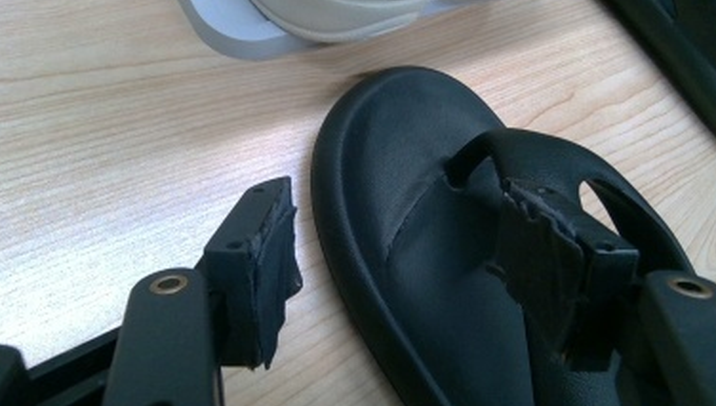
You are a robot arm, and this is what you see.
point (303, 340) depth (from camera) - 5.9 in
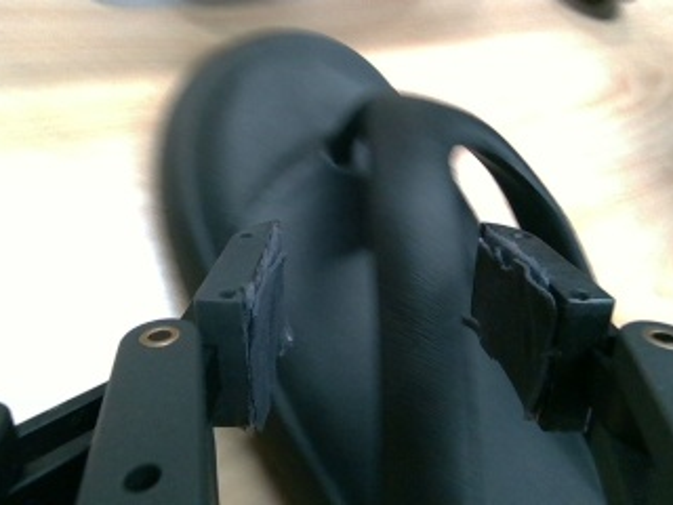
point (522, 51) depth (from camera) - 11.0 in
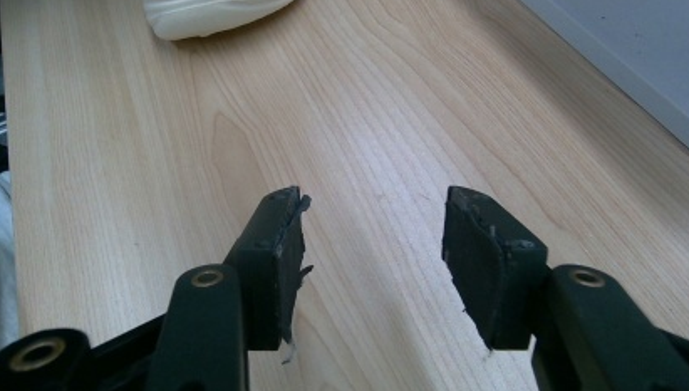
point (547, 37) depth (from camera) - 8.6 in
